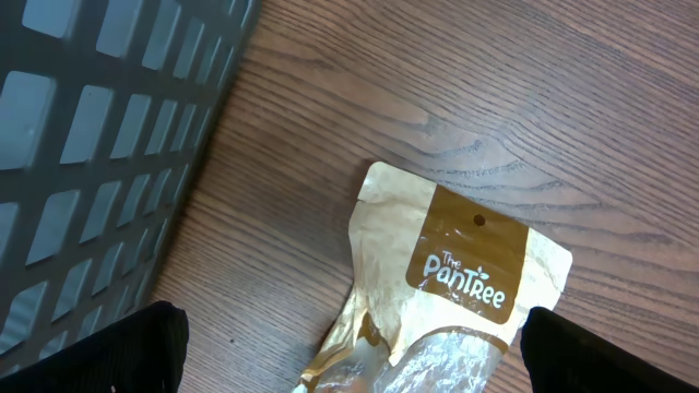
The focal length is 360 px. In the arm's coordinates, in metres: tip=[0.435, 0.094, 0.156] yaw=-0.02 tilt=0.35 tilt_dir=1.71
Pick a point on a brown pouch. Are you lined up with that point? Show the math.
Brown pouch: at (457, 268)
Where the gripper would land: (360, 228)
Gap right in the image ≈ 0.057 m
Gap up in the image ≈ -0.020 m
Image right, in the arm's axes = (cos(yaw), sin(yaw)) = (cos(-0.02), sin(-0.02)) = (1.000, -0.020)
Image up, in the arm's axes = (-sin(yaw), cos(yaw)) = (0.020, 1.000)
Move = gap right × image right + gap up × image up = 0.057 × (1.000, -0.020) + (-0.020) × (0.020, 1.000) = (0.057, -0.021) m
Goal = tip + move = (0.435, 0.094) + (0.057, -0.021) = (0.492, 0.073) m
Distance to move = √(0.057² + (-0.021)²) = 0.061 m
Lined up (within 0.02 m)? 0.061 ≥ 0.02, so no
